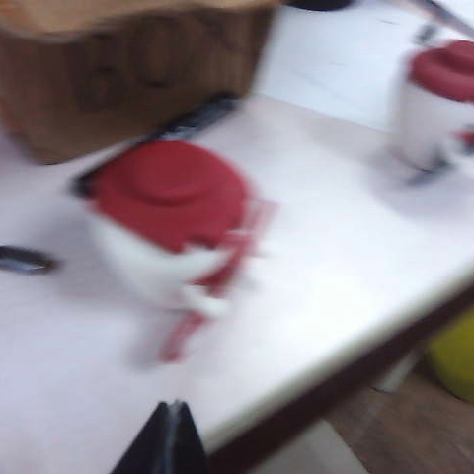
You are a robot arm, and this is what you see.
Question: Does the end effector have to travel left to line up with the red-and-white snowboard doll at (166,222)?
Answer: Yes

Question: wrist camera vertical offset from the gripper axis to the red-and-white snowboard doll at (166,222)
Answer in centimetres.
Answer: 0.5 centimeters up

